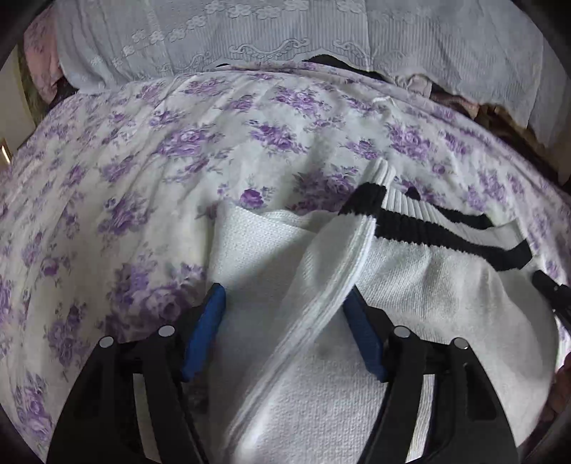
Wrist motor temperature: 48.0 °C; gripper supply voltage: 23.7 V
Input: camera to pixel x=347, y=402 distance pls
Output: Approximately 0.075 m
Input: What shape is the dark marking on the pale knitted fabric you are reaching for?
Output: It is a long, narrow stripe that curves with the folds of the fabric.
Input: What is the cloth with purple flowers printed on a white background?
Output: A floral bed cover
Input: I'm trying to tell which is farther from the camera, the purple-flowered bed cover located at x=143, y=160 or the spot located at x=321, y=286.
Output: The purple-flowered bed cover
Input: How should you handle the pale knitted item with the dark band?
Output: Grip it gently and lift it slowly so the soft fabric doesn't snag or stretch.
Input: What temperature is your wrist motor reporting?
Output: My wrist motor is reporting 48.0 °C.
